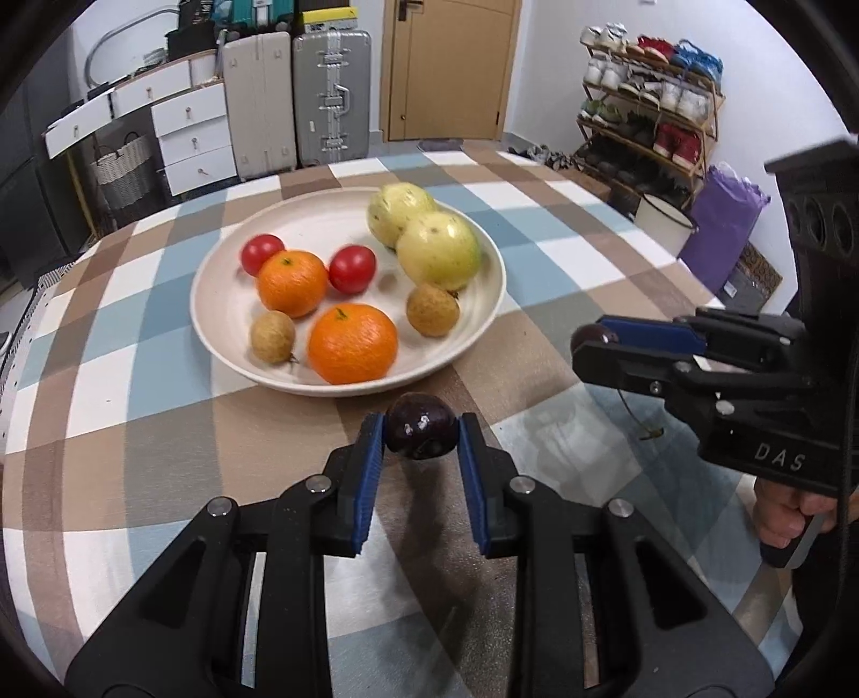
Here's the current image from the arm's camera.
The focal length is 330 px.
Q: Suppose the fingers open to 0.01 meters. Is the small red tomato near (350, 270) narrow enough to slip between them? Return a boolean.
A: False
Q: What should the robot do to move the round cream plate near (320, 222) to where the small red tomato near (350, 270) is? Give the distances along the camera's left/right, up/down and forward/back. Report lengths in m. Use signs: + is left and up and forward.
A: -0.042, -0.057, -0.068
